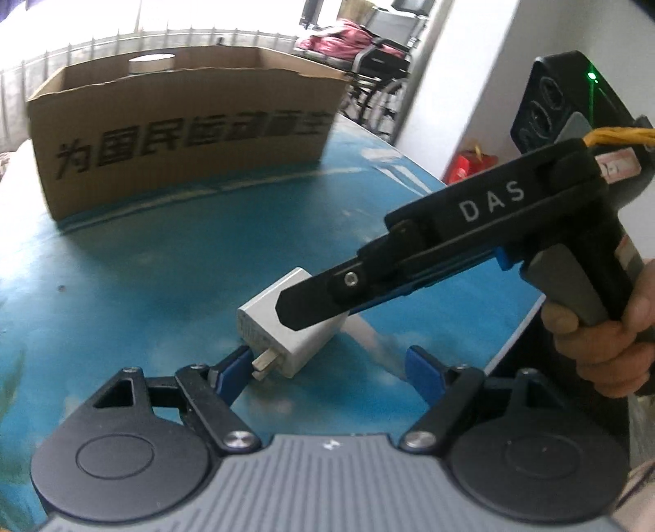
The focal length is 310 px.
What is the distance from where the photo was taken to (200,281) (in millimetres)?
194

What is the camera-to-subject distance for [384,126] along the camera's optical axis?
1664 millimetres

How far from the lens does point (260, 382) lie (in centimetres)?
15.8

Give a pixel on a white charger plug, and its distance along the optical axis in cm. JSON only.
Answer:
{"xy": [275, 336], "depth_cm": 14.6}

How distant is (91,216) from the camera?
20.3cm

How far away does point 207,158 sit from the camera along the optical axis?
0.259 metres

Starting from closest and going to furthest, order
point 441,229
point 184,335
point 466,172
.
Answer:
point 441,229 → point 184,335 → point 466,172

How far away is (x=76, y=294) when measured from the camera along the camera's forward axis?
0.154 metres

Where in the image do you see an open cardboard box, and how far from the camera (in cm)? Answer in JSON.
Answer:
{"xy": [184, 135], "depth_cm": 22.4}

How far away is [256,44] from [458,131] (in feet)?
4.933

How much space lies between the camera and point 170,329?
163mm

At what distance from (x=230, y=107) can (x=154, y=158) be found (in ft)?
0.268

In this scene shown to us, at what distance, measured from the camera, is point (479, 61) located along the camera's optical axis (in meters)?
0.899

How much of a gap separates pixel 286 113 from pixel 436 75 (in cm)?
124.1

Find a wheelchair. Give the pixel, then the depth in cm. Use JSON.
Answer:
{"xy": [381, 74], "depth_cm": 132.1}

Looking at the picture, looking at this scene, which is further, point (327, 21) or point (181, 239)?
point (327, 21)

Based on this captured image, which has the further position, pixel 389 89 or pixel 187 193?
pixel 389 89

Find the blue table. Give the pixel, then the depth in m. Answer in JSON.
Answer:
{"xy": [123, 287], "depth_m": 0.171}

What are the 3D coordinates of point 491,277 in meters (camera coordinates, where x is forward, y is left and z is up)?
(0.290, -0.166, 0.002)

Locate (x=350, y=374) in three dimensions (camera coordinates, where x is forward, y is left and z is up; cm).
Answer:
(17.7, -1.0, -5.7)

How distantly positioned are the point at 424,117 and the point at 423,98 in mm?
98
